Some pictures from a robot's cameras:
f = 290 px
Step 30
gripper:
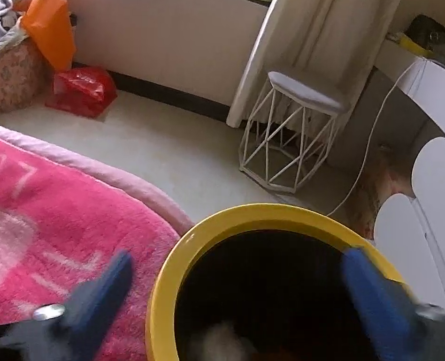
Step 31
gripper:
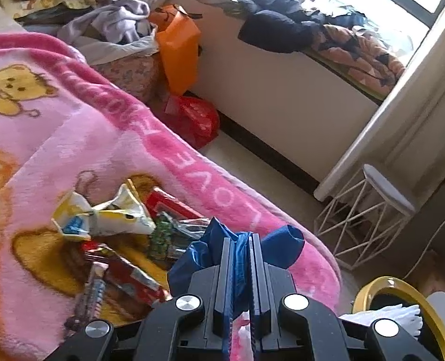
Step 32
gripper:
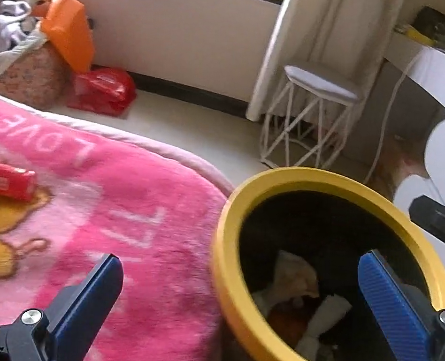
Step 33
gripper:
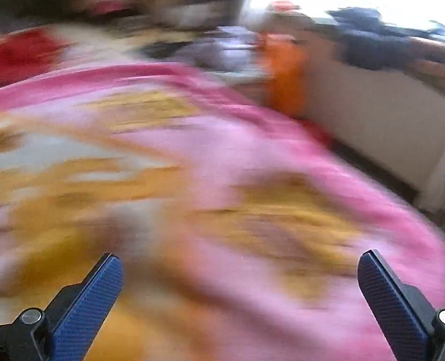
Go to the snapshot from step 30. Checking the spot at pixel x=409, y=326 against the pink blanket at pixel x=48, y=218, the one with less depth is the spot at pixel x=409, y=326.
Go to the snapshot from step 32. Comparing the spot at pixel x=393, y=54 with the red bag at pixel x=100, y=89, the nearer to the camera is the spot at pixel x=393, y=54.
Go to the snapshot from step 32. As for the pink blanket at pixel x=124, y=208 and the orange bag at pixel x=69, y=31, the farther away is the orange bag.
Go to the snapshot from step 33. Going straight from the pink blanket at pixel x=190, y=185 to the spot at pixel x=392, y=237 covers 30.4 centimetres.
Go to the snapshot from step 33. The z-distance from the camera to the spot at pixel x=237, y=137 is 47.0 centimetres.
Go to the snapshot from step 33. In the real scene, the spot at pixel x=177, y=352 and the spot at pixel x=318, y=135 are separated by 159.1 centimetres, point to point.
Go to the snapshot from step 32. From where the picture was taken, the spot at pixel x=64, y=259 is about 20.8 centimetres away.
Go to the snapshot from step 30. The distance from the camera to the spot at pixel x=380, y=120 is 122.0 centimetres.
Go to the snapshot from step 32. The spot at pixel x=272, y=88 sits 119.6 centimetres from the camera.
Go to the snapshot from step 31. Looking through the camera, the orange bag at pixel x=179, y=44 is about 132.3 centimetres away.
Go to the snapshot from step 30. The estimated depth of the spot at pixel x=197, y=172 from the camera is 117.6 centimetres.
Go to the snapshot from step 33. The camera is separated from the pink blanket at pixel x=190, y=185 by 32.9 centimetres.
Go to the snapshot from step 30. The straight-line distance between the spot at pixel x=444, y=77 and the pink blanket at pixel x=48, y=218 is 90.3 centimetres.
